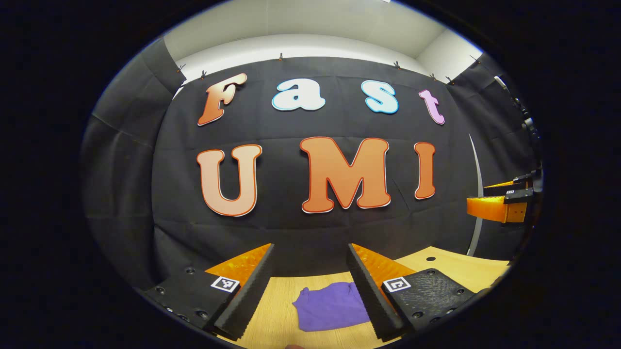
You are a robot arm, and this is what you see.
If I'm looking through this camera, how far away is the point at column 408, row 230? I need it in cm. The camera is 61.2 centimetres from the point at column 408, row 230.
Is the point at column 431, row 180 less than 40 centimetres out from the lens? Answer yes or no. no
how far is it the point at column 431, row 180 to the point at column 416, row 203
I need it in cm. 17.1 centimetres or so.
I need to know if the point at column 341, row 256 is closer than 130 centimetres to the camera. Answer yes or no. yes
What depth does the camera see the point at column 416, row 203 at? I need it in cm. 61.1 centimetres or so.
